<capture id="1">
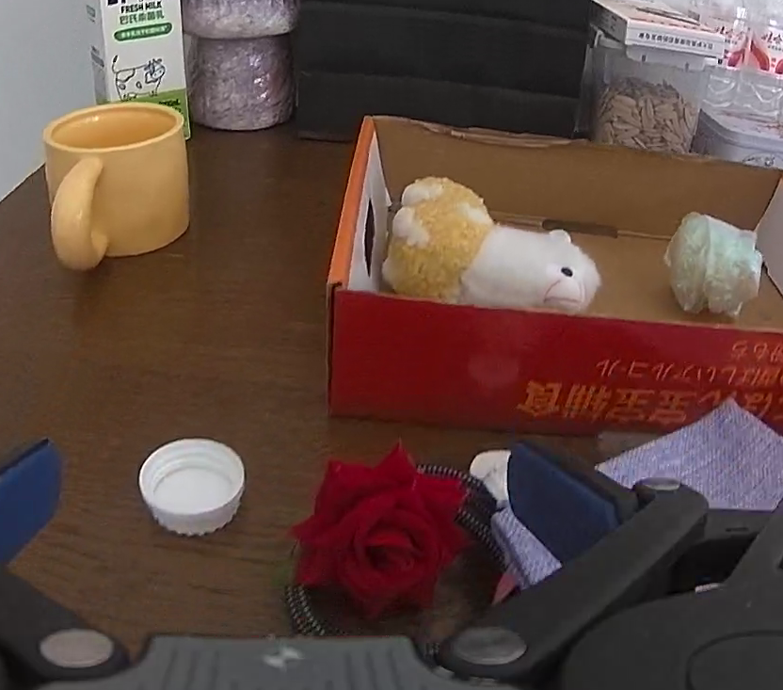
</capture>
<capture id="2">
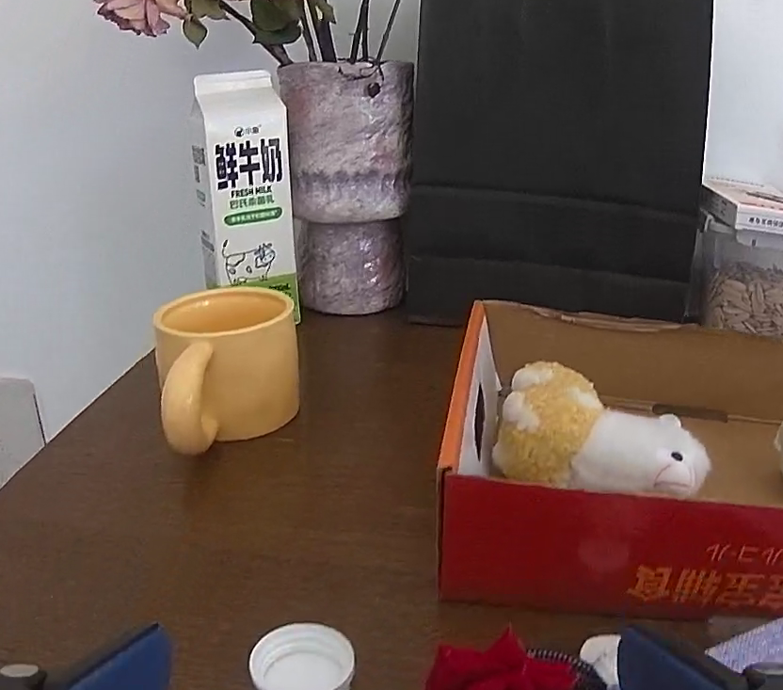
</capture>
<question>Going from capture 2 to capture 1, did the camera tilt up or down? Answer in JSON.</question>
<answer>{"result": "down"}</answer>
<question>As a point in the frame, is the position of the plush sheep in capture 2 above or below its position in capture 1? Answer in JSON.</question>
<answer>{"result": "below"}</answer>
